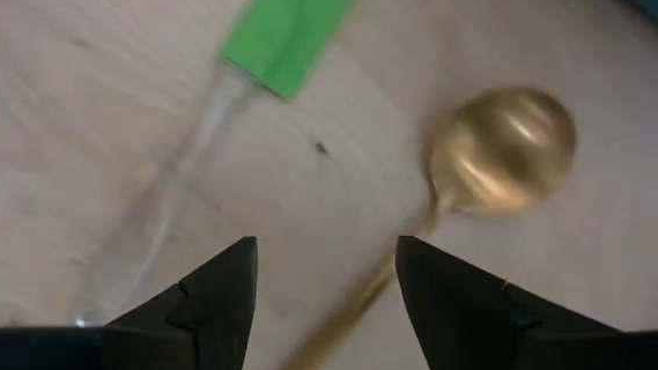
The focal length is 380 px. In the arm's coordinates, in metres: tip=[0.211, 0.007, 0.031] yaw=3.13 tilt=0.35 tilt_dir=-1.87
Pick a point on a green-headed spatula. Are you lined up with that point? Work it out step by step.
Green-headed spatula: pixel (288, 29)
Where the gripper would land: (306, 231)
Gap right in the image ≈ -0.008 m
Gap up in the image ≈ 0.079 m
Image right, in the arm's axes = (cos(yaw), sin(yaw)) = (cos(3.13), sin(3.13)) = (-1.000, 0.012)
Image up, in the arm's axes = (-sin(yaw), cos(yaw)) = (-0.012, -1.000)
Move = gap right · image right + gap up · image up = -0.008 · (-1.000, 0.012) + 0.079 · (-0.012, -1.000) = (0.007, -0.079) m
Goal = tip + move = (0.211, 0.007) + (0.007, -0.079) = (0.218, -0.072) m
Length of the move = √(0.007² + (-0.079)²) = 0.079 m
Lined up (within 0.02 m)? 0.079 ≥ 0.02, so no
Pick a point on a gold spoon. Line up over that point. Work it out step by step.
Gold spoon: pixel (502, 150)
Where the gripper would land: (306, 231)
Gap right in the image ≈ 0.070 m
Gap up in the image ≈ 0.032 m
Image right, in the arm's axes = (cos(yaw), sin(yaw)) = (cos(3.13), sin(3.13)) = (-1.000, 0.012)
Image up, in the arm's axes = (-sin(yaw), cos(yaw)) = (-0.012, -1.000)
Move = gap right · image right + gap up · image up = 0.070 · (-1.000, 0.012) + 0.032 · (-0.012, -1.000) = (-0.070, -0.031) m
Goal = tip + move = (0.211, 0.007) + (-0.070, -0.031) = (0.141, -0.024) m
Length of the move = √((-0.070)² + (-0.031)²) = 0.077 m
Lined up already (within 0.02 m)? 0.077 ≥ 0.02, so no
